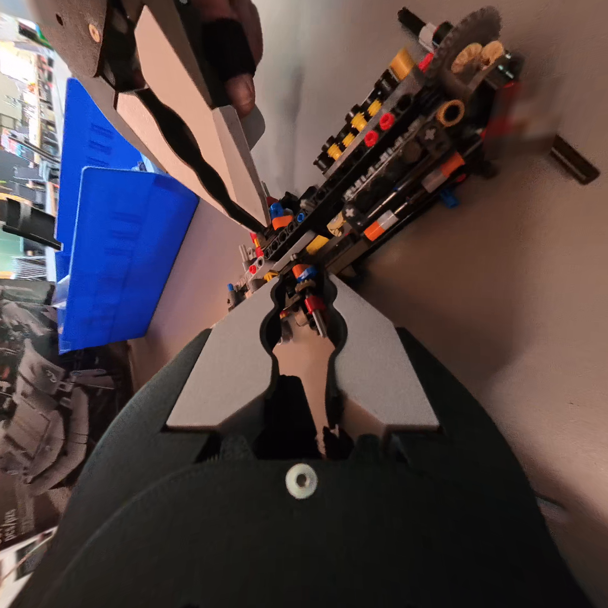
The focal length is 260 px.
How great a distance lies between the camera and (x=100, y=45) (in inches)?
4.79

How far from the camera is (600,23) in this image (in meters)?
0.089

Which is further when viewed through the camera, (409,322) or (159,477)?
(409,322)

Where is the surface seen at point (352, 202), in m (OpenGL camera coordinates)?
(0.022, 0.047, -0.117)

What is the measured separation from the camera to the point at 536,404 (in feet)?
0.323

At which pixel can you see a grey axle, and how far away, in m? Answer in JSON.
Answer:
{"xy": [316, 307], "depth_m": 0.141}

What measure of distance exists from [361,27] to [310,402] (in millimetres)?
237

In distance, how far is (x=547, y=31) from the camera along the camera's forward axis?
98mm

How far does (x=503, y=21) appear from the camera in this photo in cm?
10.7

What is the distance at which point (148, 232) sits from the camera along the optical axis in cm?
28.6

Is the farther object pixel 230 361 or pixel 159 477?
pixel 230 361

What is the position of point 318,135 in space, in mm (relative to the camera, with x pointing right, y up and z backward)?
(10, 116, -175)

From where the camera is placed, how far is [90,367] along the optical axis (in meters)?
0.440

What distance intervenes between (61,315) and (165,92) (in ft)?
1.330

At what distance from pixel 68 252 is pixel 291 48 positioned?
48.7 centimetres

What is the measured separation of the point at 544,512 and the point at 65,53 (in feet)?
0.994

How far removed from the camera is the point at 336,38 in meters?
0.165

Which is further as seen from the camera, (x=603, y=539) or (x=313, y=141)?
(x=313, y=141)
